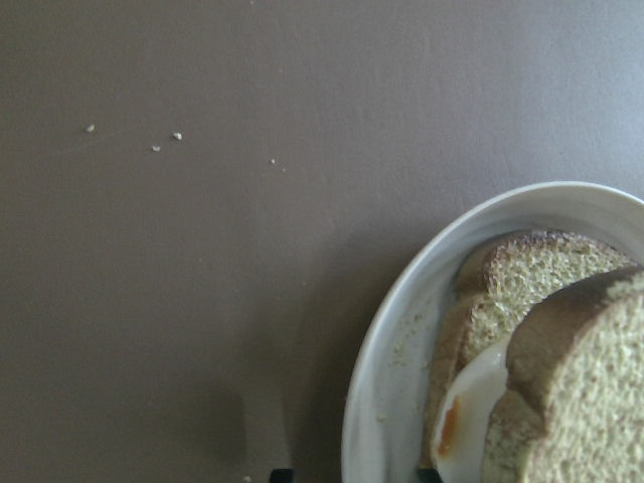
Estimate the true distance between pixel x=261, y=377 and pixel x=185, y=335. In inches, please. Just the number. 1.2
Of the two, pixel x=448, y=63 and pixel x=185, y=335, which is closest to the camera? pixel x=185, y=335
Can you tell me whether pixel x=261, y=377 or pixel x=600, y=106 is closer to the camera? pixel x=261, y=377
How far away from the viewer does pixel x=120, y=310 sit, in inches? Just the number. 6.3
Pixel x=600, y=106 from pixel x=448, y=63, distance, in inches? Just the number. 3.4
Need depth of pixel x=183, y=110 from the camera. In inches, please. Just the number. 6.6
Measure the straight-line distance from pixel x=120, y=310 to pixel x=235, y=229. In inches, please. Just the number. 1.9
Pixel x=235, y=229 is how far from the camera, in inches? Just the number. 6.8
